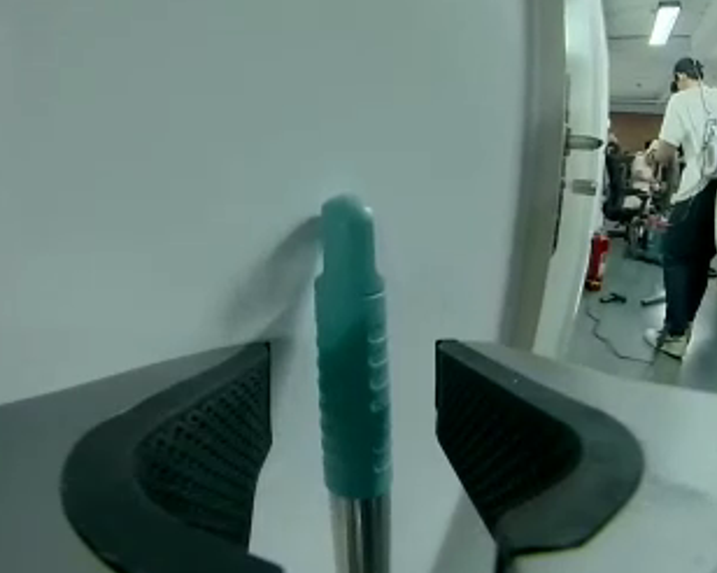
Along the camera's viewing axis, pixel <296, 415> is 14.5 centimetres out.
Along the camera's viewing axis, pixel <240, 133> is 8.4 centimetres out.
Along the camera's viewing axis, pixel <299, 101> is 9.5 centimetres out.
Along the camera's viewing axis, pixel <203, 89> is 7.2 centimetres out.
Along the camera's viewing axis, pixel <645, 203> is 340.2 centimetres out.
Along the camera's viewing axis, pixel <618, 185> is 350.7 centimetres out.
